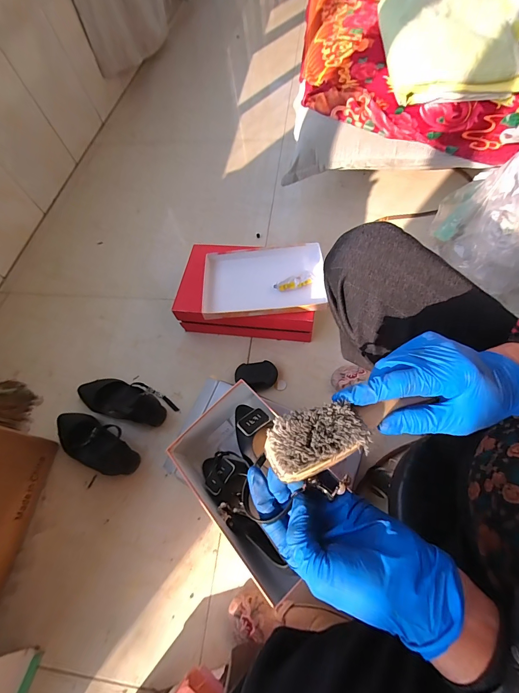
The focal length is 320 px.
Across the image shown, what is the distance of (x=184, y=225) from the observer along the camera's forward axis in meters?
1.050

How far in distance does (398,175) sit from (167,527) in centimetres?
115.2

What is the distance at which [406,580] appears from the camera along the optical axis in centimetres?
21.3

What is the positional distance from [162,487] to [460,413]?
2.109ft

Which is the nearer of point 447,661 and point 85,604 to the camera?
point 447,661

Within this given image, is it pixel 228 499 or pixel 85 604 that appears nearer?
pixel 228 499

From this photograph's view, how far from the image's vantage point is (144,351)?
2.783 feet

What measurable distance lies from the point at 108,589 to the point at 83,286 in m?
0.758

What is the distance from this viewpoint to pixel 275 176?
1.169 metres

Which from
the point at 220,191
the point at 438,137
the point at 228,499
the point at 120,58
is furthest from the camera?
the point at 120,58

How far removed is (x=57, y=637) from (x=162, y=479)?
294 mm

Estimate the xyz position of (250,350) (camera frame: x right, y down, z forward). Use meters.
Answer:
(-0.021, 0.006, 0.820)

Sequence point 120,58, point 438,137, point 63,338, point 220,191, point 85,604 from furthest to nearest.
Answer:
point 120,58, point 220,191, point 63,338, point 438,137, point 85,604

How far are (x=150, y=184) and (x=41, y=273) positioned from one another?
0.473m

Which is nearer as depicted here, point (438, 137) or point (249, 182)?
point (438, 137)

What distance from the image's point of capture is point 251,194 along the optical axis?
1.093 metres

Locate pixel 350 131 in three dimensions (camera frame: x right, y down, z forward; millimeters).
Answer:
(220, -521, 744)

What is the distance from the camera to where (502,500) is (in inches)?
11.94

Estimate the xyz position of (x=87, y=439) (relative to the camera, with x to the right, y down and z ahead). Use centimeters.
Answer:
(-37.9, 20.1, 74.0)

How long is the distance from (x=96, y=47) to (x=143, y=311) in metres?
1.129

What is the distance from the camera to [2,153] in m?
0.951

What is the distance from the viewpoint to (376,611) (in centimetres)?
21.1

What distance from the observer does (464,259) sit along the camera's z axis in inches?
30.11
